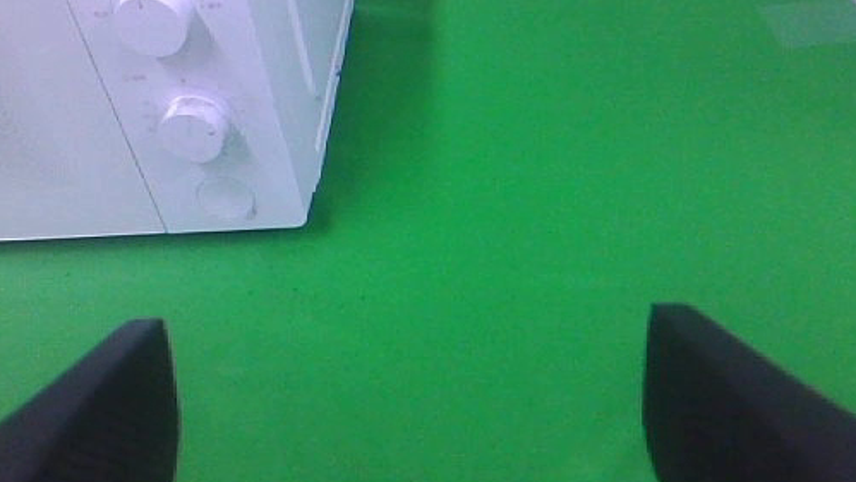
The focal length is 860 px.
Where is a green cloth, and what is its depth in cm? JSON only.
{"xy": [580, 131], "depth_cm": 60.6}
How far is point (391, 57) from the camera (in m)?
0.69
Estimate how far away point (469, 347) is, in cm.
48.3
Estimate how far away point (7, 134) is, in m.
0.50
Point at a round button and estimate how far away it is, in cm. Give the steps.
Pixel: (153, 11)
Endpoints: (116, 1), (189, 31)
Size in pixels = √((189 - 116)² + (31 - 1)²) = 79 px
Actual size ≈ 3.7 cm
Distance from the camera = focal length · actual size / size in pixels = 860 · 3.7 / 79 = 40.3 cm
